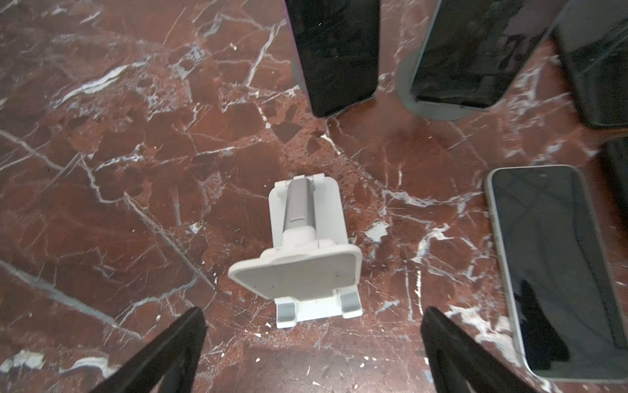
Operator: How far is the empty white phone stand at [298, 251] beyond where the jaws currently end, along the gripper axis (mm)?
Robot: 18mm
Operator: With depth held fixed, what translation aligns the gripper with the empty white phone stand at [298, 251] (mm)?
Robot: Left: 5mm / up: 22mm
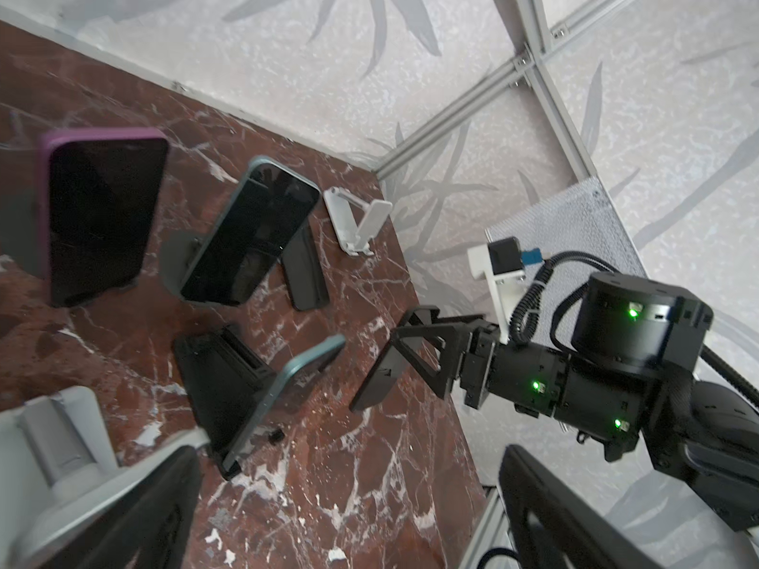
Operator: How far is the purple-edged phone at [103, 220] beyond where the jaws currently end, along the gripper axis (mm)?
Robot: 155mm
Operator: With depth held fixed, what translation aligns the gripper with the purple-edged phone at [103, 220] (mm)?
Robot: Left: 167mm / up: 24mm
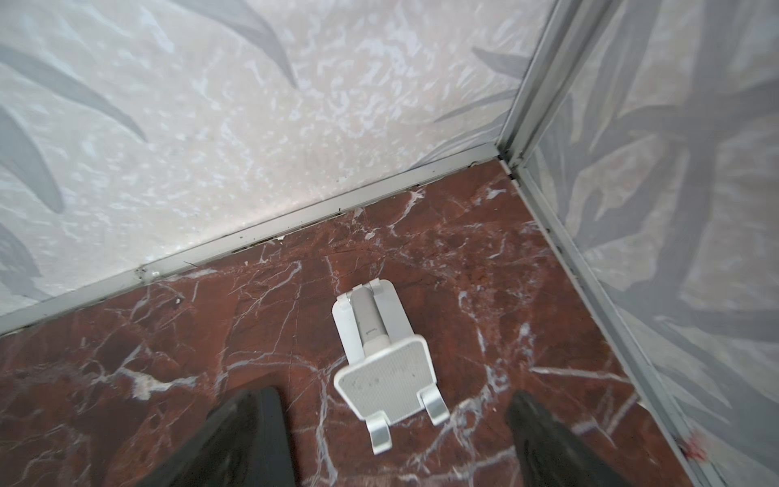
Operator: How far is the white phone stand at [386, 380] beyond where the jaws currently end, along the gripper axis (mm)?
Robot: 70mm
